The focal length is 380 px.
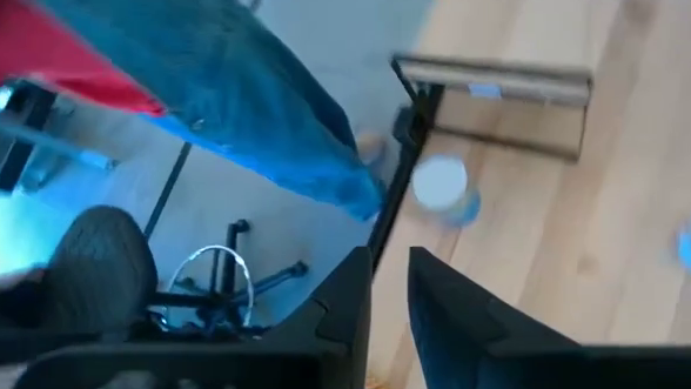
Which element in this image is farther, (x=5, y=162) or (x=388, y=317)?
(x=5, y=162)

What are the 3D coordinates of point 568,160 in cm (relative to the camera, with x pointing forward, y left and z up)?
(47.0, -28.1, 4.3)

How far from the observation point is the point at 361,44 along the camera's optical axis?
1.80 meters

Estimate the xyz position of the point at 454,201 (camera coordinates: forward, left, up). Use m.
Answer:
(0.429, -0.123, -0.008)

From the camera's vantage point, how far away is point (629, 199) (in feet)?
1.40

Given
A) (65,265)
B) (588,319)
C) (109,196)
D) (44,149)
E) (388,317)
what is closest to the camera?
(388,317)

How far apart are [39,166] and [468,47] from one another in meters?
3.10

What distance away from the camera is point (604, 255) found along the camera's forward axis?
42.4 centimetres

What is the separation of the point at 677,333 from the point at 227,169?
1.87 meters

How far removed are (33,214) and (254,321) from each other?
2132 millimetres

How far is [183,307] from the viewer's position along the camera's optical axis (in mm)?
1442

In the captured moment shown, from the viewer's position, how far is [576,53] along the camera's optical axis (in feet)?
1.17

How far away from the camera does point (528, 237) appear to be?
18.44 inches

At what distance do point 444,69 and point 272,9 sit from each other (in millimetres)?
2152

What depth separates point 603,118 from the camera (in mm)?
464

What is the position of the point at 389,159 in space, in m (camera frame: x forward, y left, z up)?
(1.542, -0.180, 0.143)

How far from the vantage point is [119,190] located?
7.416ft

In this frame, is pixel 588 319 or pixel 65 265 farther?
pixel 65 265

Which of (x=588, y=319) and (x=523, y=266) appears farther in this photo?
(x=523, y=266)

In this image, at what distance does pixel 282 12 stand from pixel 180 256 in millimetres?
1461

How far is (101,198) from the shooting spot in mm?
2338

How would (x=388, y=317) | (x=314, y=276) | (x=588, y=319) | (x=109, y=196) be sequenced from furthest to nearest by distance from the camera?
(x=109, y=196) > (x=314, y=276) > (x=588, y=319) > (x=388, y=317)

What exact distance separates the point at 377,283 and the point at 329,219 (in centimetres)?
150.7
